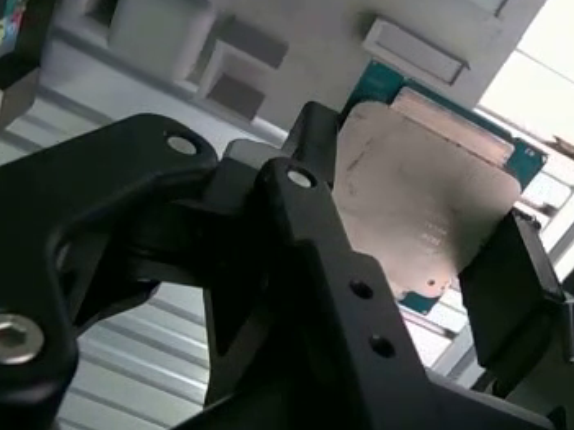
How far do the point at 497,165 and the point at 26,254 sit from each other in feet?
0.33

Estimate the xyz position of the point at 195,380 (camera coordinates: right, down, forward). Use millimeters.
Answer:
(-70, 128, 516)

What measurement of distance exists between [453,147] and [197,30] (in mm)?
118

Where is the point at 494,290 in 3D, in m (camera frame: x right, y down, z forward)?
(0.046, 0.017, 0.140)

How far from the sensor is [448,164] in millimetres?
140

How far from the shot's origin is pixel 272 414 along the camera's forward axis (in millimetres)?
76

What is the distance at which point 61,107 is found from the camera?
0.41 m

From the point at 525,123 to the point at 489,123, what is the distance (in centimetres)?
25.2

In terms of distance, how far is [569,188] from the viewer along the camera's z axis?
1.267 feet

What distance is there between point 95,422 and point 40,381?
53.0 cm

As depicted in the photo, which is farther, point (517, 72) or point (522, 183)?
point (517, 72)

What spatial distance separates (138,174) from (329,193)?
0.105 feet

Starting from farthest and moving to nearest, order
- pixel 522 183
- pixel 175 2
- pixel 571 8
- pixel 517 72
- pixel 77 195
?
pixel 517 72 > pixel 571 8 > pixel 175 2 > pixel 522 183 > pixel 77 195

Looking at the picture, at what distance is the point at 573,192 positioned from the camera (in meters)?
0.39

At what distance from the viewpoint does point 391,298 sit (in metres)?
0.09

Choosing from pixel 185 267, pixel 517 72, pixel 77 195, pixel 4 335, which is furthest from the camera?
pixel 517 72

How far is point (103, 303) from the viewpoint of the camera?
0.10 metres

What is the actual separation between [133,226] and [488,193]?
0.08 m

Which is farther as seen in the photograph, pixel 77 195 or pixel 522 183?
pixel 522 183

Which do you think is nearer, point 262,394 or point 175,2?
point 262,394

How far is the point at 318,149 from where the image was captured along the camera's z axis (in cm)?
13.1

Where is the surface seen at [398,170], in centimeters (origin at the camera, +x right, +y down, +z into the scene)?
(2.5, -1.0, 14.3)

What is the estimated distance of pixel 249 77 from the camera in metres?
0.37
